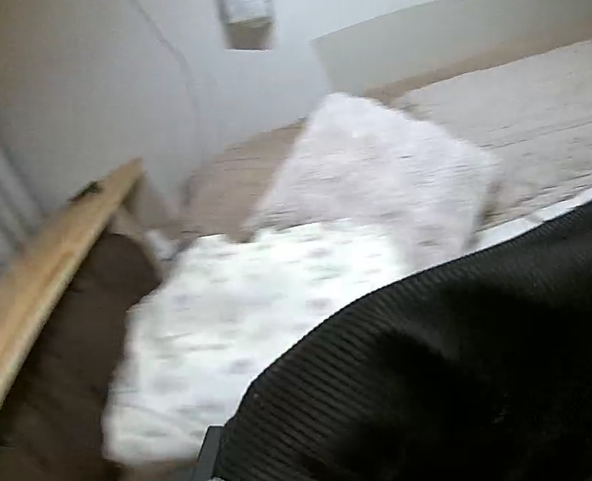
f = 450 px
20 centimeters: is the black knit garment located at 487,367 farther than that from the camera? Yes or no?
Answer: no
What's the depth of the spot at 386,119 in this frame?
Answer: ~80.0 centimeters
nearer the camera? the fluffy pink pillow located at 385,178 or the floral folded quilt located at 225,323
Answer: the floral folded quilt
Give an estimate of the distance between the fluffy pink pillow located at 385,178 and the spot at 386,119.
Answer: ~15.3 centimeters
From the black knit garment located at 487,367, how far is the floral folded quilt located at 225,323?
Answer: ~31.9 centimeters
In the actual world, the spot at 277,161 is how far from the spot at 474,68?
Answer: ~60.8 centimeters
